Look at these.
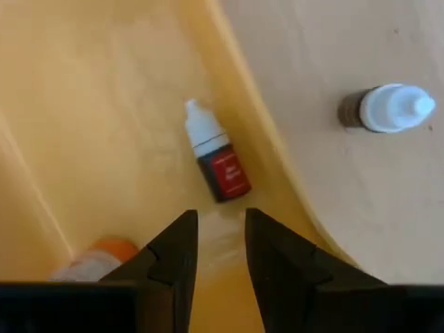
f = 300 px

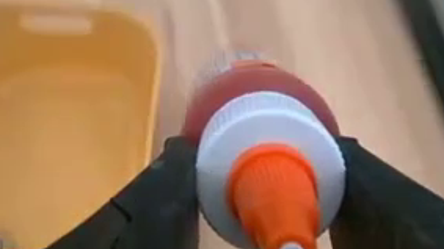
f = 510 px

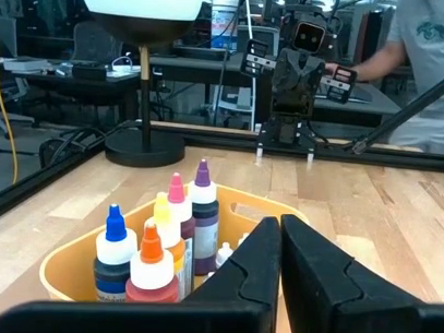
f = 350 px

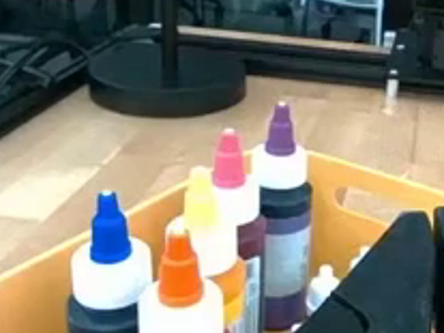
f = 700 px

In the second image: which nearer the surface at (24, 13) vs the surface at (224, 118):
surface at (224, 118)
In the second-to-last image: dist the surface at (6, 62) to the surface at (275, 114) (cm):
208.6
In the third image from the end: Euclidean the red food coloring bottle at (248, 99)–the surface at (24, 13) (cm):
25.8
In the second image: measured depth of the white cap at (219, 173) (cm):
9.6
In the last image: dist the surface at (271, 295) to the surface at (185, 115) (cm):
33.8
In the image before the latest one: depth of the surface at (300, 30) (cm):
56.0
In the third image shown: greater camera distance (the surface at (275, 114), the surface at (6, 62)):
surface at (6, 62)
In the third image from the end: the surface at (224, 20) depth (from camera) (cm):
41.0
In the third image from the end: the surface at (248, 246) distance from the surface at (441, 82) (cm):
34.6
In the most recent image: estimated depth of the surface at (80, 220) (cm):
49.0
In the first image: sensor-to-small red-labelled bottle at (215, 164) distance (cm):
13.7
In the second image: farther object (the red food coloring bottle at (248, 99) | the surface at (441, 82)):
surface at (441, 82)
